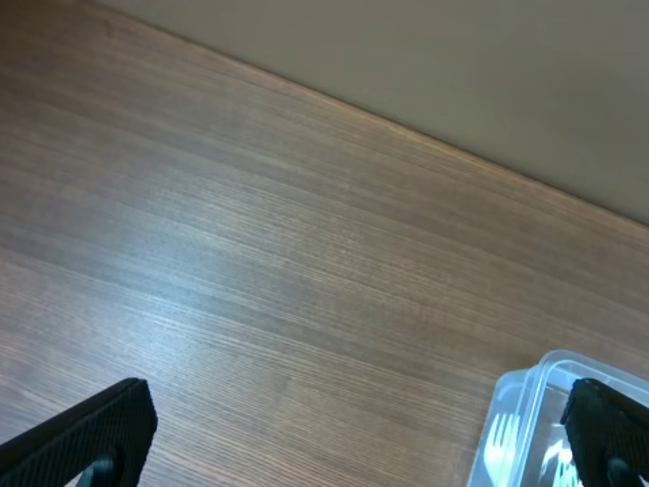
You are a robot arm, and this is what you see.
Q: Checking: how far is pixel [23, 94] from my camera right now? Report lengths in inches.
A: Roughly 18.7 in
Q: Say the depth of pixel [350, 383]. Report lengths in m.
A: Roughly 0.390 m
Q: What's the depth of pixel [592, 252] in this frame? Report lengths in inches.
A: Roughly 17.1 in
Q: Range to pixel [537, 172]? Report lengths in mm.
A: Roughly 449 mm
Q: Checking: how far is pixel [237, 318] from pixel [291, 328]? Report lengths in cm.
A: Roughly 5.0 cm
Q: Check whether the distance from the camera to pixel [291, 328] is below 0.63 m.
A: Yes
